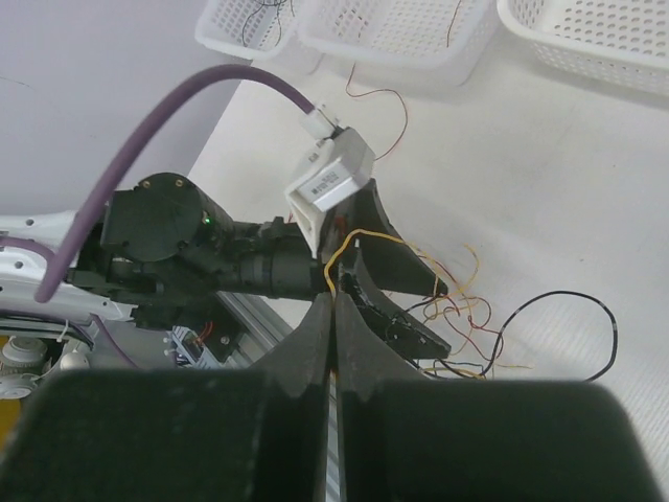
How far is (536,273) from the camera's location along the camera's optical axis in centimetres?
42.5

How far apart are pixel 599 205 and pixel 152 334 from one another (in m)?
0.736

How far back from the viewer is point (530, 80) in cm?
48.1

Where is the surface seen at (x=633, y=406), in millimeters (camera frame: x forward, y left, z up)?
(357, -266, -137)

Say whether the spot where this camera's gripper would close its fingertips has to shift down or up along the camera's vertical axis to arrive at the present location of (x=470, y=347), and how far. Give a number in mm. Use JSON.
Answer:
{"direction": "down", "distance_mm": 86}

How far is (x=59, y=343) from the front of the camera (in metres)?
0.953

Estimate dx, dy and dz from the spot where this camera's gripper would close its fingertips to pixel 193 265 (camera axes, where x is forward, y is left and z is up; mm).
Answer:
(142, 100, 9)

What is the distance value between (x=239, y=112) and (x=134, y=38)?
0.213 m

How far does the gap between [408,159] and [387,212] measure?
0.078 m

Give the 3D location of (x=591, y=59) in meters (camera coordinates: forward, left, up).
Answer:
(0.383, -0.244, 0.185)

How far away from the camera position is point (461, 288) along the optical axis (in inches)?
18.31

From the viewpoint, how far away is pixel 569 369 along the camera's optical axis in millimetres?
389

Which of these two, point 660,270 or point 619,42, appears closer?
point 660,270

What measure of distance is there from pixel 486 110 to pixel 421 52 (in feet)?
0.464

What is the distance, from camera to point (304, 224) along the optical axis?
0.904 ft

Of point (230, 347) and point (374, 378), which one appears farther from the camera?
point (230, 347)

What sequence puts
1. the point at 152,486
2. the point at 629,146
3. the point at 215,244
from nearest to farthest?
1. the point at 152,486
2. the point at 215,244
3. the point at 629,146

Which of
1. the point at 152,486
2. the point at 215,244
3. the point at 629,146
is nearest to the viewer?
the point at 152,486

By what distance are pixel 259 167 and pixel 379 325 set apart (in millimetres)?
485

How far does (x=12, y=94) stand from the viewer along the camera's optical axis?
63.6 centimetres

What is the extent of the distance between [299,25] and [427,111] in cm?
21.8

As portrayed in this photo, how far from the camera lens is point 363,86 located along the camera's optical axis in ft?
2.046

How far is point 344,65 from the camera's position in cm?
65.8

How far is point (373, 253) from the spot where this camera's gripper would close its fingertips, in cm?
17.6

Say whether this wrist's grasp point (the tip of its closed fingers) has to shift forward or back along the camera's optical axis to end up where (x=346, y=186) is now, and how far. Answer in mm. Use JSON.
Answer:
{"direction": "forward", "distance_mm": 106}

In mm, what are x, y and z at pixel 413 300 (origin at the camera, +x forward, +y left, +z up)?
(492, -95, -57)

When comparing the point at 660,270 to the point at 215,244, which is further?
the point at 660,270
